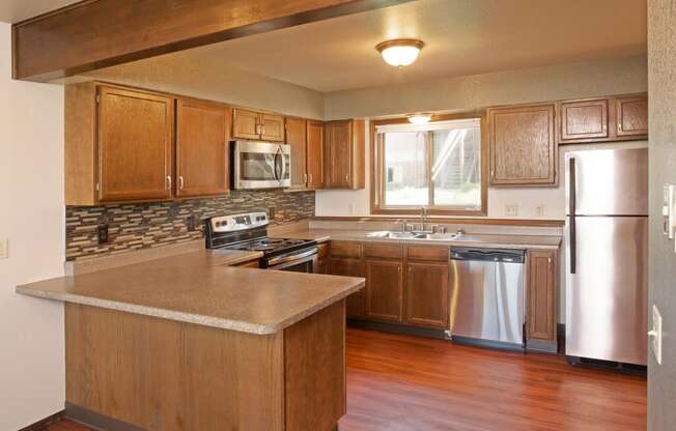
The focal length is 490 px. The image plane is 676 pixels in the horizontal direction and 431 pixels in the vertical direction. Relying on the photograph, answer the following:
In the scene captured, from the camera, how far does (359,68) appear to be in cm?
414

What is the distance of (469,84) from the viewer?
4.49 metres

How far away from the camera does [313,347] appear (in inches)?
95.6

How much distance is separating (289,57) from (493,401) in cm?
280

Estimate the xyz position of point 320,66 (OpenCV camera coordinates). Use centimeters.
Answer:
(-14, -123, 405)

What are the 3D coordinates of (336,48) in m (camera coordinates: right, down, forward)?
(-0.01, -1.19, 3.49)

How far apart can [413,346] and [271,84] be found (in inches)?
103

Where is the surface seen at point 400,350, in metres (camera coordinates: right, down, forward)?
(0.52, 1.12, 4.05)

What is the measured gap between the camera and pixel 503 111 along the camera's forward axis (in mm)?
4348

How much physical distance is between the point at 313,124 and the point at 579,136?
8.08 feet

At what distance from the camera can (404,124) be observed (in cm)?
511

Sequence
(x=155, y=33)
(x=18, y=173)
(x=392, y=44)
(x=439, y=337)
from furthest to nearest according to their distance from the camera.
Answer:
(x=439, y=337), (x=392, y=44), (x=18, y=173), (x=155, y=33)

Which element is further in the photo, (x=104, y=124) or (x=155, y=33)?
(x=104, y=124)

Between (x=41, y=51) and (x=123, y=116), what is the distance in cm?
54

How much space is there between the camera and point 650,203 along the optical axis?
1199 mm

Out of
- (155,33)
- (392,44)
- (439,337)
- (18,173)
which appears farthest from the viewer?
(439,337)

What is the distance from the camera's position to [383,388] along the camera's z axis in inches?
130

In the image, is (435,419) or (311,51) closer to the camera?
(435,419)

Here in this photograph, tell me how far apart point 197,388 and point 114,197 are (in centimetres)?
124

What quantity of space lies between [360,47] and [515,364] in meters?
2.62

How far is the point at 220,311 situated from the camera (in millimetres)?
2137

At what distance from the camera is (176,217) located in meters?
3.73

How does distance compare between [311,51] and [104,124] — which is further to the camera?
[311,51]
